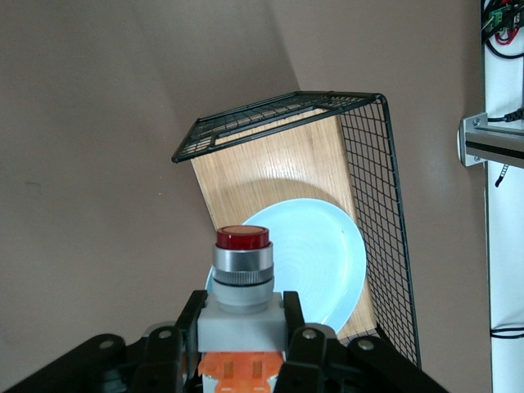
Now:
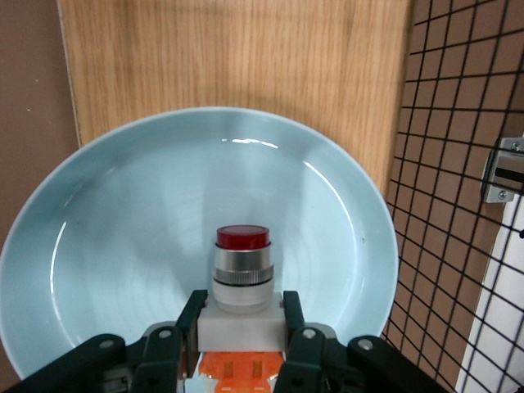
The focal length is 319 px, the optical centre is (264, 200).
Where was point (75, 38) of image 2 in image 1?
[205, 184]
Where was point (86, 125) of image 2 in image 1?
[215, 214]
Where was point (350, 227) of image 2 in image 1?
[338, 225]
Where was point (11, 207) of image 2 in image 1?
[163, 246]
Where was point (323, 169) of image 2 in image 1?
[316, 204]
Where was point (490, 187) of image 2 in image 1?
[465, 155]
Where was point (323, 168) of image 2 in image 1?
[316, 203]
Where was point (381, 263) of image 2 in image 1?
[358, 238]
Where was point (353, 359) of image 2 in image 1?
on the gripper
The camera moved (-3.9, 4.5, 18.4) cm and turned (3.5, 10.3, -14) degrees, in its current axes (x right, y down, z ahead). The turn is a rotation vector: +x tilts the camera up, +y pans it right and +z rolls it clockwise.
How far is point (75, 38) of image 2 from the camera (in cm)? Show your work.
Same point in image 1: (205, 184)
Lens distortion: small
Corrected for the turn = (205, 184) rotated by (-3.5, -10.3, 14) degrees = (147, 181)
Disparity in y = 181 - 38 = 143 px
Pixels from centre = 181 - 200 = -19 px
Depth = (focal length * move down - pixels from centre * move ahead) / disparity = (319 * 4.5 - (-19) * 18.4) / 143 = (1435.5 - (-349.6)) / 143 = 1785.1 / 143 = 12.5 cm
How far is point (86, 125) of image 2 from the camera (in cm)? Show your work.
Same point in image 1: (215, 214)
Lens distortion: small
Corrected for the turn = (215, 214) rotated by (-3.5, -10.3, 14) degrees = (150, 214)
Disparity in y = 214 - 125 = 89 px
Pixels from centre = 214 - 200 = 14 px
Depth = (focal length * move down - pixels from centre * move ahead) / disparity = (319 * 4.5 - 14 * 18.4) / 89 = (1435.5 - 257.6) / 89 = 1177.9 / 89 = 13.2 cm
